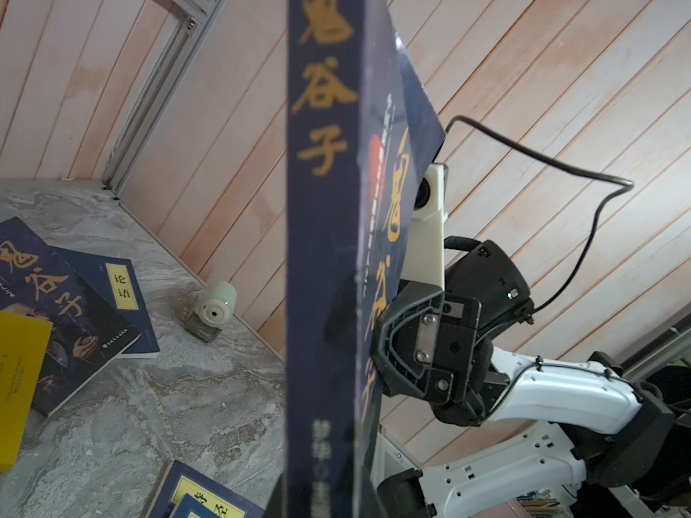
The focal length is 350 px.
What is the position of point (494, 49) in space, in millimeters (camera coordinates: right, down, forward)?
(249, -328, 636)

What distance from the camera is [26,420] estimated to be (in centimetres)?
29.9

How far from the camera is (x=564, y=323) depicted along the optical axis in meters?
0.714

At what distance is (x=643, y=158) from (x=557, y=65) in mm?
209

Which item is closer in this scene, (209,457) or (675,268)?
(209,457)

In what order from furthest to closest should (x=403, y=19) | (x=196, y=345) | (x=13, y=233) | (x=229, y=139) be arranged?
(x=229, y=139) → (x=403, y=19) → (x=196, y=345) → (x=13, y=233)

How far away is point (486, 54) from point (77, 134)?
0.717 m

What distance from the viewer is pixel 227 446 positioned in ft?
1.512

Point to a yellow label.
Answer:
[117,293]

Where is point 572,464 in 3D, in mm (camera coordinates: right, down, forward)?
(271, 233, 427)

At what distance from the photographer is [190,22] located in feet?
2.096

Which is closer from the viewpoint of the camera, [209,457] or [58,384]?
[58,384]

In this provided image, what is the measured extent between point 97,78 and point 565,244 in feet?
2.814

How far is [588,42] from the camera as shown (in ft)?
2.034

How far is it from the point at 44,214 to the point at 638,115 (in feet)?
3.162

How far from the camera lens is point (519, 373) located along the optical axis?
0.360 m

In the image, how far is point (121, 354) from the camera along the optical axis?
43.5cm

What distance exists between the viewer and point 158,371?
0.471m
